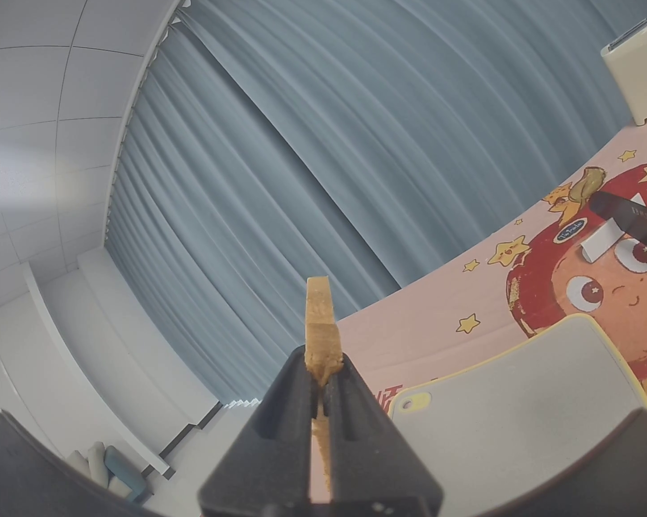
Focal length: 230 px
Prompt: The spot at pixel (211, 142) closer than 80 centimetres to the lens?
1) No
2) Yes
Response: 1

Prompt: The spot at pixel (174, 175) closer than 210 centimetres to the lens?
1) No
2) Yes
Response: 2

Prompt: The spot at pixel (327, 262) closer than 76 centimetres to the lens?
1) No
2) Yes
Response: 1

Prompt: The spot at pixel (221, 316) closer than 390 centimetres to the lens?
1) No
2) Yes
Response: 2

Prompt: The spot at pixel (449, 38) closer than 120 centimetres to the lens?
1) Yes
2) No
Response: 1

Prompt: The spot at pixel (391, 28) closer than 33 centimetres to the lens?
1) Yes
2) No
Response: 2

